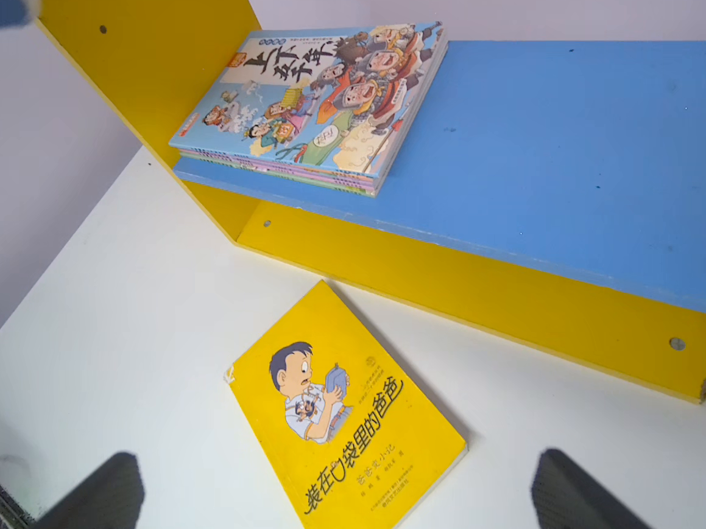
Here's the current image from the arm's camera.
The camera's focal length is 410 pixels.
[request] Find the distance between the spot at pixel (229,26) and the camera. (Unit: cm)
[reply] Its depth is about 43.6 cm.
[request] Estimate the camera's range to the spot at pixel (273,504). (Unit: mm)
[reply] 374 mm or so.
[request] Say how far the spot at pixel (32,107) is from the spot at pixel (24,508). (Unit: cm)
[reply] Close to 53.3 cm.
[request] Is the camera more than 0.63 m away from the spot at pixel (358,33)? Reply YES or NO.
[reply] NO
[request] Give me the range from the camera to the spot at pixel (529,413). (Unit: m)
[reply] I'd estimate 0.356 m.
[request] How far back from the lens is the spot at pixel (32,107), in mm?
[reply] About 612 mm from the camera.
